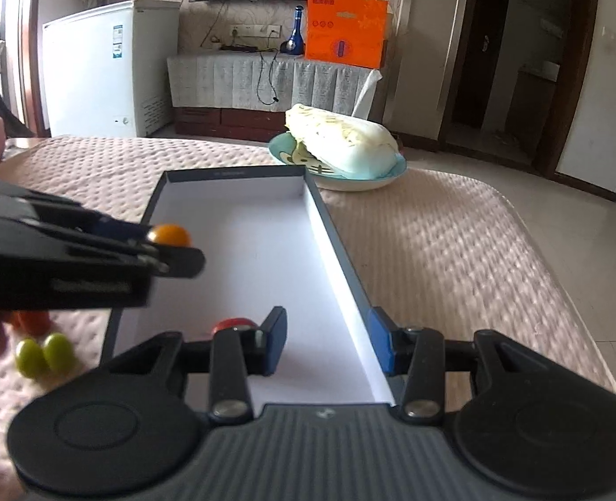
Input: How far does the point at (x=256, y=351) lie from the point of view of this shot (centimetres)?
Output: Close to 9.2 centimetres.
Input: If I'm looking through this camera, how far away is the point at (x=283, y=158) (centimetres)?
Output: Maybe 46.4 centimetres.
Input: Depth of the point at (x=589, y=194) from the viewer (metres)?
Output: Depth: 1.996 metres.
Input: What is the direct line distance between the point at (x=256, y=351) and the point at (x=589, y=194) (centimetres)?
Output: 310.1 centimetres or so.
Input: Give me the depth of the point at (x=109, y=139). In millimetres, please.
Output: 545 millimetres, roughly.
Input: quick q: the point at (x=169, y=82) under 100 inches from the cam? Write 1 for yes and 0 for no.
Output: 1
